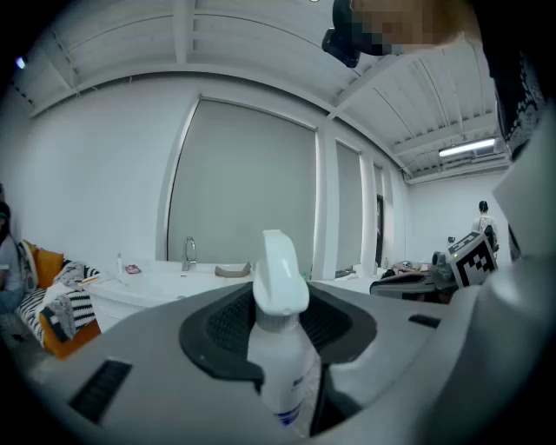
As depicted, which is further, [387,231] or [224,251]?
[387,231]

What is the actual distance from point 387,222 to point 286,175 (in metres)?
2.257

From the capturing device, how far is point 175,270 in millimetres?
789

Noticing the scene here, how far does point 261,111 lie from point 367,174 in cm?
187.3

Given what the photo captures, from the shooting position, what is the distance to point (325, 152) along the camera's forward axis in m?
1.487

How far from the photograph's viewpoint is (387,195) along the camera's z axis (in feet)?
7.078

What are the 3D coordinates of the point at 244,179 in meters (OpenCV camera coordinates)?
(-0.334, -0.420, 1.245)

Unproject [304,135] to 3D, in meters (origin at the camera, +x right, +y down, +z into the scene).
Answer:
(0.350, -1.155, 1.545)

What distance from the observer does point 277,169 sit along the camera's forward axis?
138.4 centimetres

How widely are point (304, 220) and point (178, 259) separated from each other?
4.450 feet

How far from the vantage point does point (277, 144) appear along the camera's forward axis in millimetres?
1389

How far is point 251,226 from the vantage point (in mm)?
1266

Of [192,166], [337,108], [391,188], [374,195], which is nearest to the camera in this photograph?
[192,166]

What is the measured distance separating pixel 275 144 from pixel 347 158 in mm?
1202

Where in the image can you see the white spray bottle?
(281, 292)

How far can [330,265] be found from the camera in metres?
1.434

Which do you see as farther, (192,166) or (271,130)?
(271,130)

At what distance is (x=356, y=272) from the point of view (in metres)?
1.873
